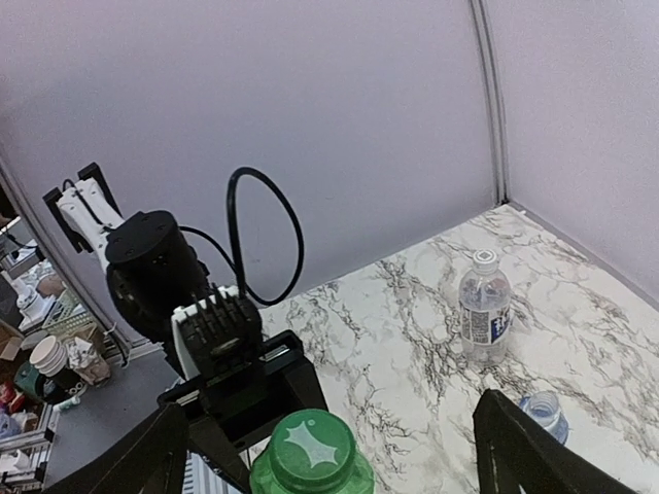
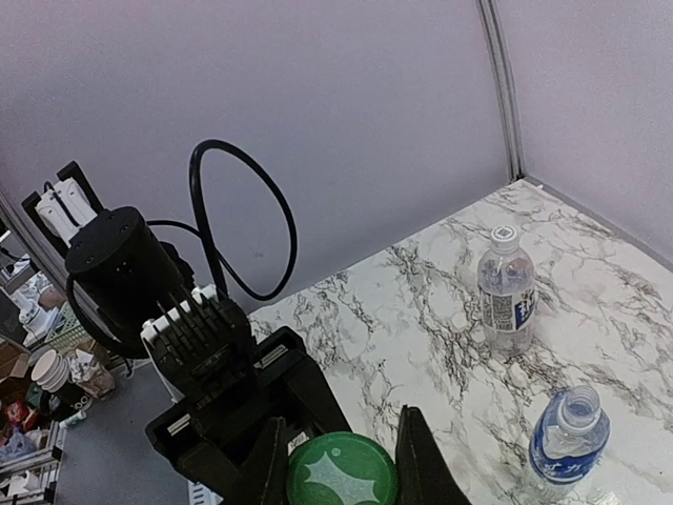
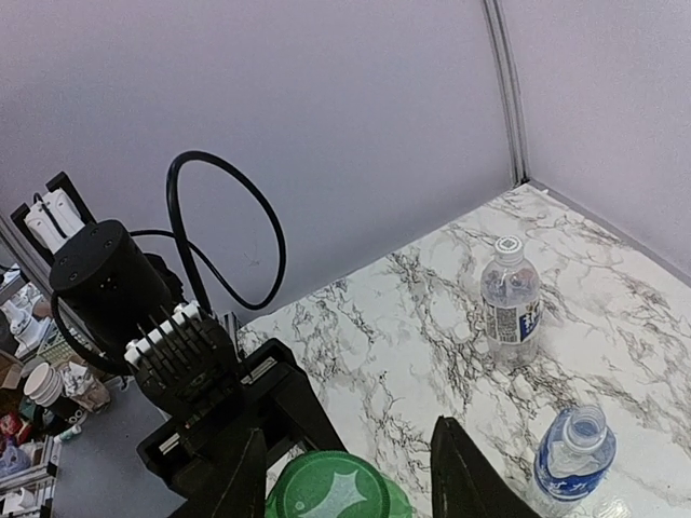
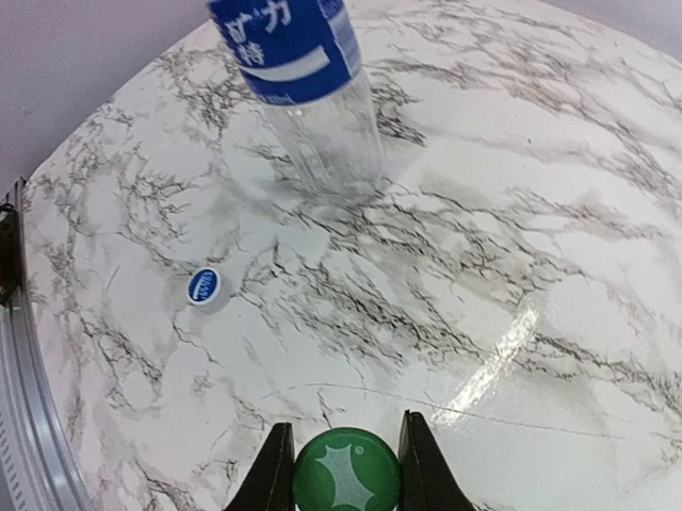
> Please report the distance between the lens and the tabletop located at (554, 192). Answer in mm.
220
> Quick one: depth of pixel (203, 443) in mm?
201
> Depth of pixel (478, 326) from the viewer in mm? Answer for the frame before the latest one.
526
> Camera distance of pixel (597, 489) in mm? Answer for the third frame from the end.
258
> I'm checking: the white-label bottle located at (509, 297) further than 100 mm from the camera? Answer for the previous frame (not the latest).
Yes.
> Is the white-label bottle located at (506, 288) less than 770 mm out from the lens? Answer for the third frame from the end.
Yes.
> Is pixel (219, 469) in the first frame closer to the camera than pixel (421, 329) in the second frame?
Yes.
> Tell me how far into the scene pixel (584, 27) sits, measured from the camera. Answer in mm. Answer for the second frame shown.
404
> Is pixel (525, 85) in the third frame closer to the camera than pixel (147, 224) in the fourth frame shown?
No.
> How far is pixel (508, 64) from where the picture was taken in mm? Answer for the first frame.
625
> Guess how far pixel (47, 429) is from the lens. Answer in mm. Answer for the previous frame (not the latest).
612
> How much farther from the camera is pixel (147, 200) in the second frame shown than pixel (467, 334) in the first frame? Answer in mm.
161
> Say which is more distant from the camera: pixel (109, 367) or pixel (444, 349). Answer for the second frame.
pixel (109, 367)
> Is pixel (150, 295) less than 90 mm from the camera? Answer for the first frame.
No.
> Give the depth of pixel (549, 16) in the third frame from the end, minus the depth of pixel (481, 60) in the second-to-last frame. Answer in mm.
-195
